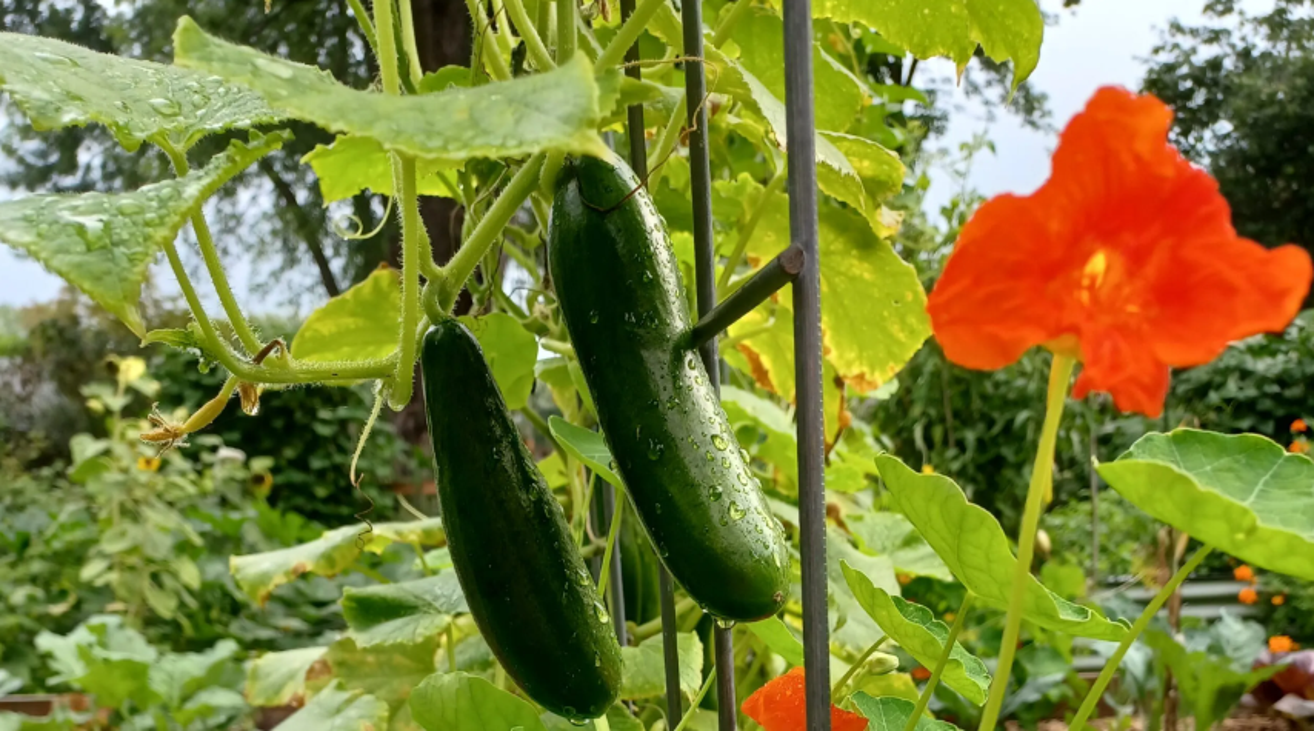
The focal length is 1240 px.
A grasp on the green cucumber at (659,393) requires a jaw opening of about 1.5 inches.
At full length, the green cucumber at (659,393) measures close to 6.4 inches.
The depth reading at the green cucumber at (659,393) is 16.2 inches.
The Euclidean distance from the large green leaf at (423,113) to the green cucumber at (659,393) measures 5.4 inches.
